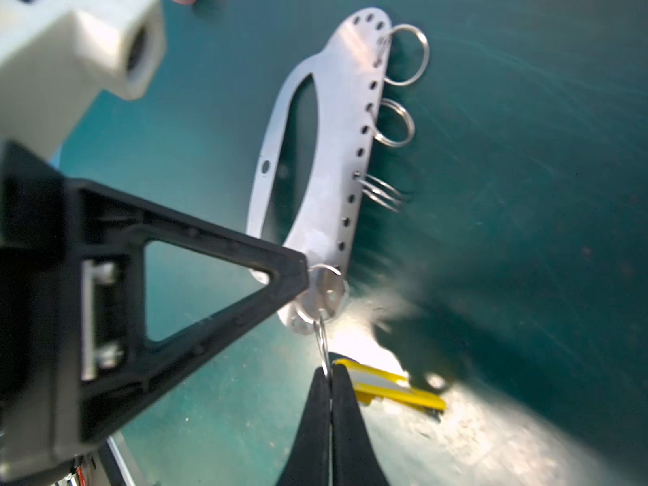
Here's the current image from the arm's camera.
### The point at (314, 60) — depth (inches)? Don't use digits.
six inches

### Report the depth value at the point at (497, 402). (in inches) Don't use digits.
four inches

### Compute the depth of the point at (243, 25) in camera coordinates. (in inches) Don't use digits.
seven inches

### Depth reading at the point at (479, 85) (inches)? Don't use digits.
four inches

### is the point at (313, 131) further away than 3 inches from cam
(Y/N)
Y

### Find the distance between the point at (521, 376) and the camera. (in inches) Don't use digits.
four inches

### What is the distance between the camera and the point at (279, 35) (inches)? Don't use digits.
seven inches

